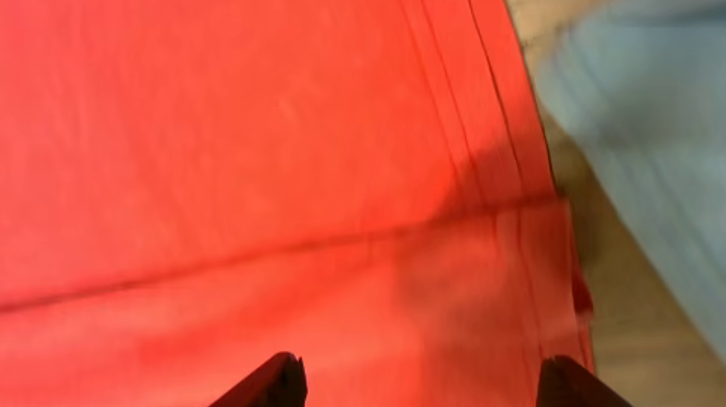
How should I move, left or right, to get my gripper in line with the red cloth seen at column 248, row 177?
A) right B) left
B
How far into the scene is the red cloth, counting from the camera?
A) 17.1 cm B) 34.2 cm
A
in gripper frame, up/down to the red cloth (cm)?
0.7 cm up
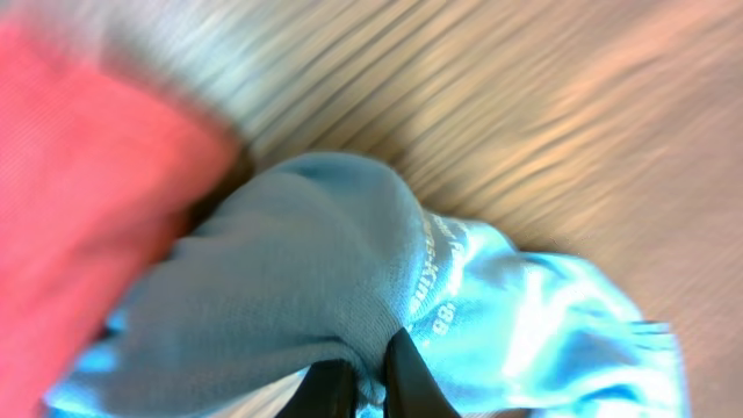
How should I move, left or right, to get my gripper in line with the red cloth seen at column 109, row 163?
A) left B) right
A
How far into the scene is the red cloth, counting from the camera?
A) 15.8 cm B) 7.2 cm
A
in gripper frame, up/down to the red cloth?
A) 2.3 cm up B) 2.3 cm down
A
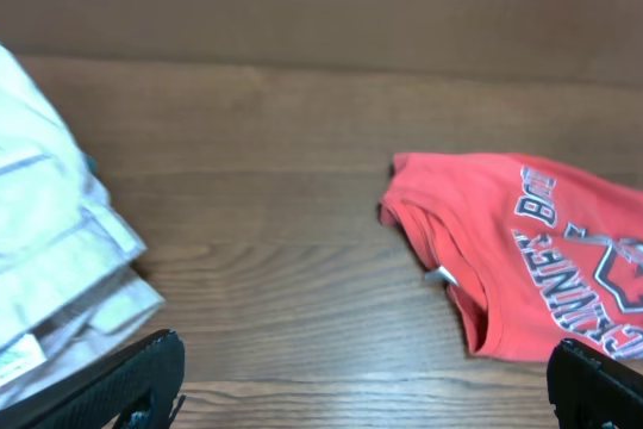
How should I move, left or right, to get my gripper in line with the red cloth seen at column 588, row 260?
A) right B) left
A
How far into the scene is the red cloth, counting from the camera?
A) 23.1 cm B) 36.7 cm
B
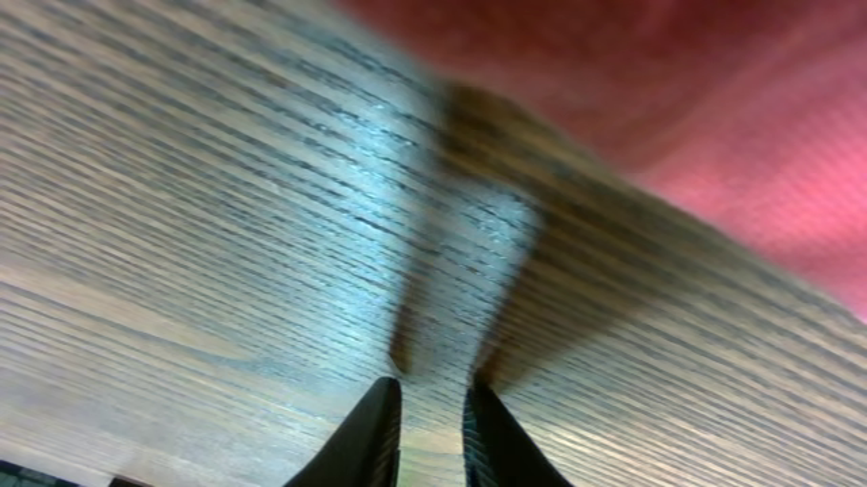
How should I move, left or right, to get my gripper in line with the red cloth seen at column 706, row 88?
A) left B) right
B
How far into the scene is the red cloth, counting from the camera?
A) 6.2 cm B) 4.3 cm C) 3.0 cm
B
